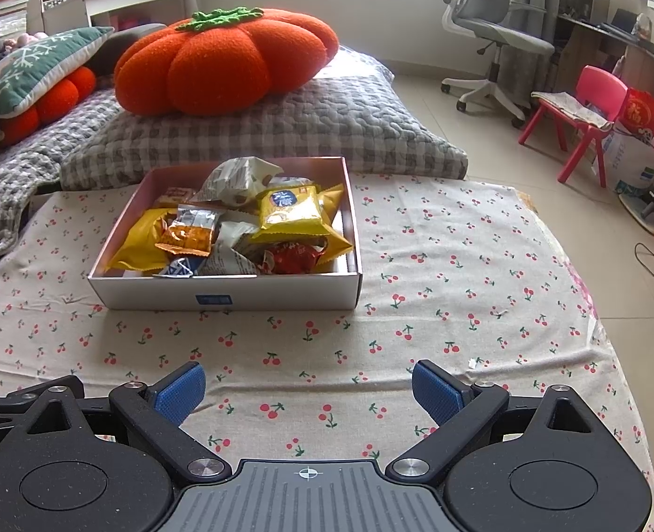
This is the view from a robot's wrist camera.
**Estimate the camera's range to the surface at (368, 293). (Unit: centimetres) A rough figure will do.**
Roughly 32 cm from the viewpoint.

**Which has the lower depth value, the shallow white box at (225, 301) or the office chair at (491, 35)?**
The shallow white box.

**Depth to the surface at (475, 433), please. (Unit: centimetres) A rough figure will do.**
Roughly 7 cm.

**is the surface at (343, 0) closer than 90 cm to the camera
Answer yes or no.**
No

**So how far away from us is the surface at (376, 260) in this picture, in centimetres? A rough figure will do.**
About 36 cm from the camera.

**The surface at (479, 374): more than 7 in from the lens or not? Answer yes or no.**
Yes

